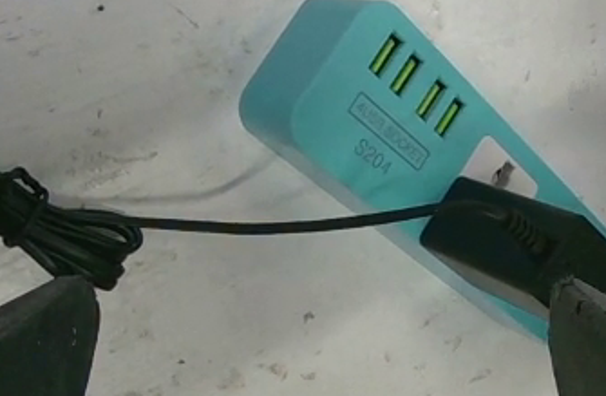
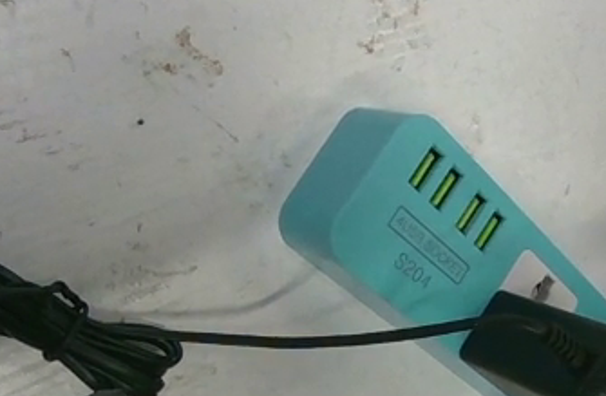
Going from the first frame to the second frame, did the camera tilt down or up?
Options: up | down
up
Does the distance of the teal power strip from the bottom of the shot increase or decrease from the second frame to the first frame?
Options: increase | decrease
increase
